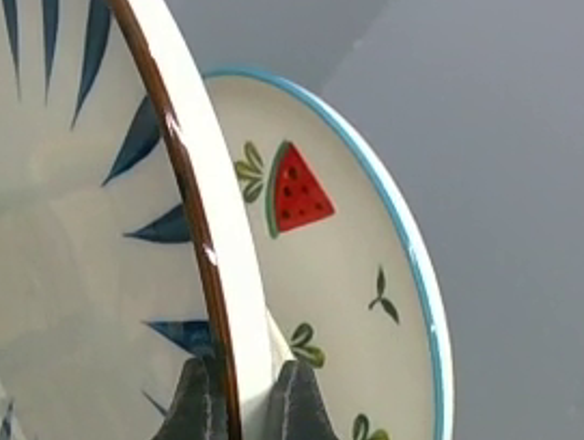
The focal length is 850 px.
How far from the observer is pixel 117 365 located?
7.82 inches

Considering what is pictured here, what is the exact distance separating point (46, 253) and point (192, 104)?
11.1 centimetres

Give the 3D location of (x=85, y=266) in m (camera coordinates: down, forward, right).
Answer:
(0.011, 0.203, -0.050)

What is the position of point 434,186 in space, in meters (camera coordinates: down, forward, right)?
(-0.024, 0.616, 0.103)

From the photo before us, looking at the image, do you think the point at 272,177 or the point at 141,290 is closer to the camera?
the point at 141,290

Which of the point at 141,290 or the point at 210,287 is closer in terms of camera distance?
the point at 210,287

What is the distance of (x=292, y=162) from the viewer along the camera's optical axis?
0.298 metres

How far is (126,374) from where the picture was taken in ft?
0.644

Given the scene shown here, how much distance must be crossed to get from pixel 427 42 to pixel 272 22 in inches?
4.37

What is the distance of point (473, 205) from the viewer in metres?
0.592

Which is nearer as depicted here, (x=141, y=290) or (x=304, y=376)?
(x=304, y=376)

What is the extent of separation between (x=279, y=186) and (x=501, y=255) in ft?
1.024

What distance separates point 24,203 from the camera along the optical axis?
223mm

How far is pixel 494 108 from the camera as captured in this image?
57.0 cm

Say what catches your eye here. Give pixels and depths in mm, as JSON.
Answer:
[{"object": "striped plate", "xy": [11, 225], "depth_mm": 230}]

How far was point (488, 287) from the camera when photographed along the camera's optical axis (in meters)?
0.589

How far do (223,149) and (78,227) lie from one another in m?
0.090

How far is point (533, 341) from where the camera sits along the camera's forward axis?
1.854 feet
